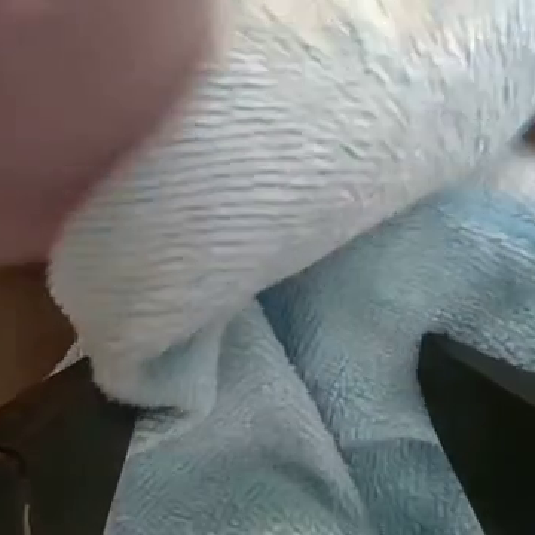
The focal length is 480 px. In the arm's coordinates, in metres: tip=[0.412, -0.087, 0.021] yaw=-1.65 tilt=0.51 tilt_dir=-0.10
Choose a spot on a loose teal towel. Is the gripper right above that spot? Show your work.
Loose teal towel: pixel (379, 431)
Going straight down, the gripper lands at: (280, 353)
Error right in the image ≈ 0.021 m
Error up in the image ≈ -0.016 m
Image right, in the arm's axes = (cos(yaw), sin(yaw)) = (cos(-1.65), sin(-1.65)) = (-0.079, -0.997)
Image up, in the arm's axes = (-sin(yaw), cos(yaw)) = (0.997, -0.079)
Move = error right × image right + error up × image up = 0.021 × (-0.079, -0.997) + (-0.016) × (0.997, -0.079) = (-0.018, -0.020) m
Goal = tip + move = (0.412, -0.087) + (-0.018, -0.020) = (0.394, -0.107) m
Length of the move = √((-0.018)² + (-0.020)²) = 0.027 m
Lined up (within 0.02 m)? 0.027 ≥ 0.02, so no
